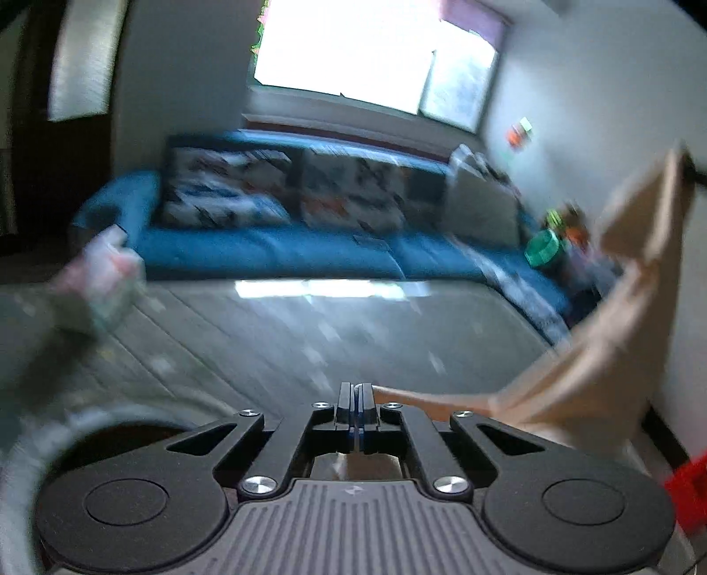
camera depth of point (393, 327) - 0.46m
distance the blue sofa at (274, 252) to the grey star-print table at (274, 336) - 0.93m
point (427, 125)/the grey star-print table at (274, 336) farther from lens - point (427, 125)
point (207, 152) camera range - 1.40m
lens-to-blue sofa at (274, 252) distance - 1.26m
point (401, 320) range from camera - 0.48m
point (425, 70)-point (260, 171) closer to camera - point (260, 171)
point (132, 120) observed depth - 1.26m
